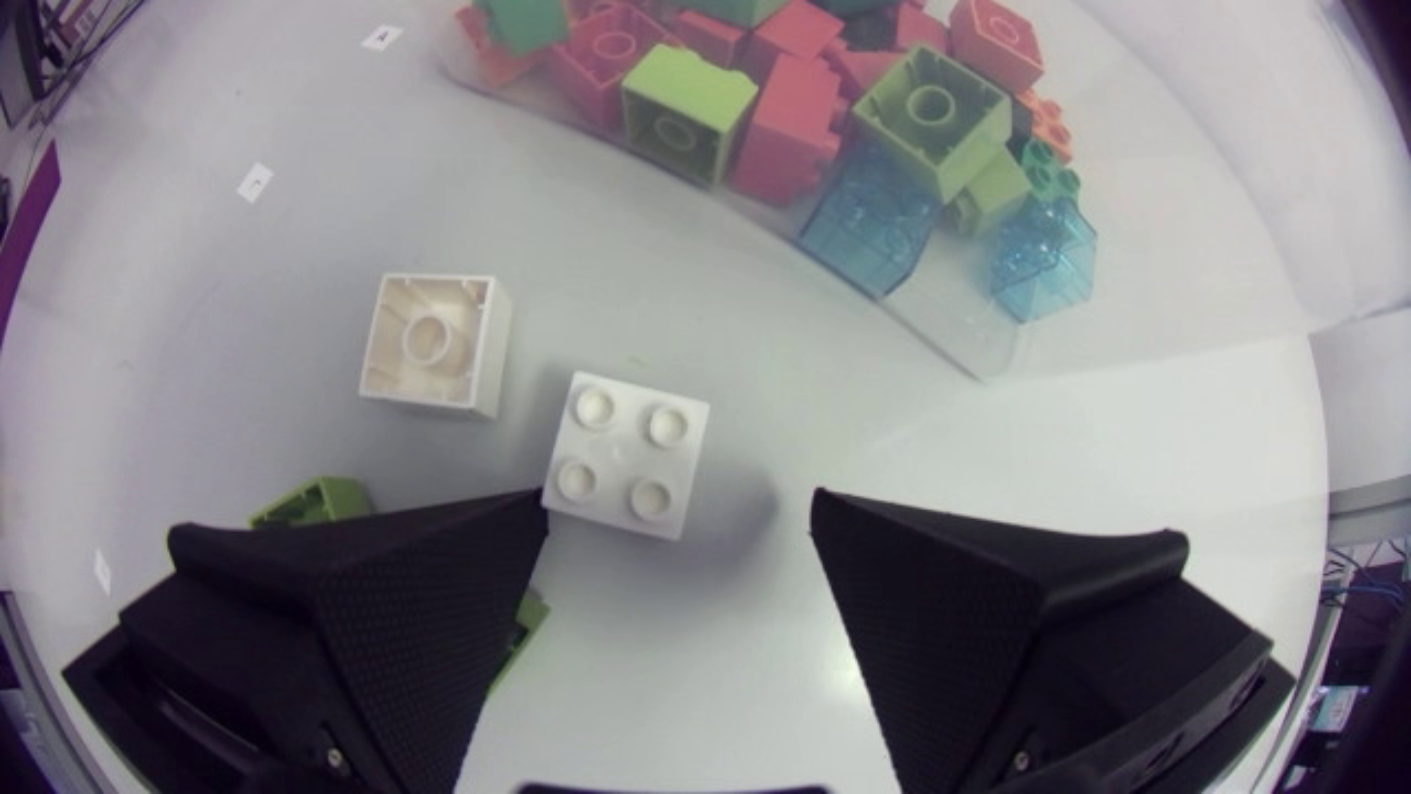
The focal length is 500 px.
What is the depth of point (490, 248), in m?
0.136
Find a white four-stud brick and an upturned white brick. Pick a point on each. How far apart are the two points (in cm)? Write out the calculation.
White four-stud brick: at (629, 453), depth ≈ 10.7 cm
Upturned white brick: at (435, 342), depth ≈ 10.8 cm
Offset in the image plane ≈ 5.3 cm
Depth offset = 10.8 - 10.7 = 0.1 cm
Total distance = sqrt(offset in the image plane^2 + depth offset^2) = sqrt(5.3^2 + 0.1^2) = 5.3 cm
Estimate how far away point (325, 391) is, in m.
0.122
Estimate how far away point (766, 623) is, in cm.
11.9
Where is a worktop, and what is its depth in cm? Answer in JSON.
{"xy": [927, 475], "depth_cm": 13.1}
